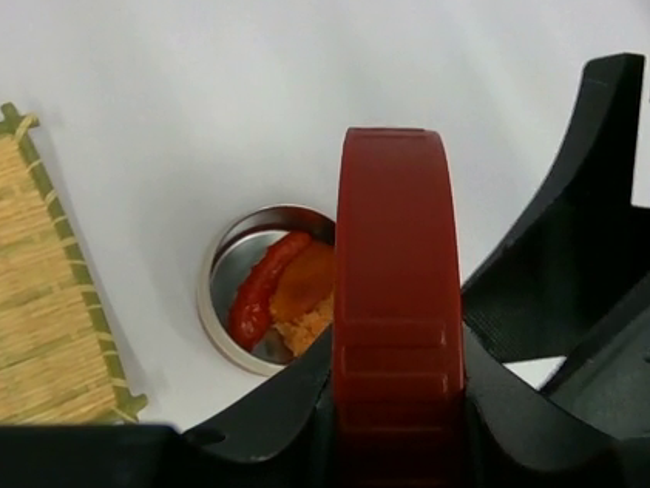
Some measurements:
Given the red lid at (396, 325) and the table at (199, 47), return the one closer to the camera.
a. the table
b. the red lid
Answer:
b
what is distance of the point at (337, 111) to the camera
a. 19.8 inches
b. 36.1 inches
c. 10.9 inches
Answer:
a
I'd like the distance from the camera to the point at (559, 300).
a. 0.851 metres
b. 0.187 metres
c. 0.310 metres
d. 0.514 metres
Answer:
b
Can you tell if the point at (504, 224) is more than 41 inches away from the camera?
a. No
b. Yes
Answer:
a
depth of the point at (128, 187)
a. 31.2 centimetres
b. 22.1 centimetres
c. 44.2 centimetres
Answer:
c
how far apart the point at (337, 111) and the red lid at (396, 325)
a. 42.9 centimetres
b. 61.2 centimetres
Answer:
a
